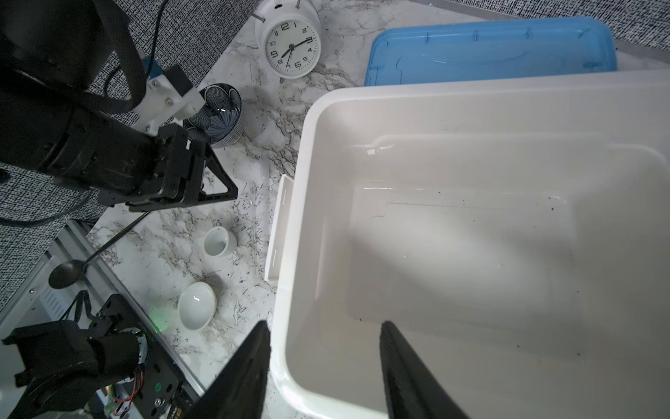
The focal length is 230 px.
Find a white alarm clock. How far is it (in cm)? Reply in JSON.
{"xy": [287, 23], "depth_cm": 36.6}
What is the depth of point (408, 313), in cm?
30.5
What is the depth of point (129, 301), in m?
0.41
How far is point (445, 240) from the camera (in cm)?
31.9
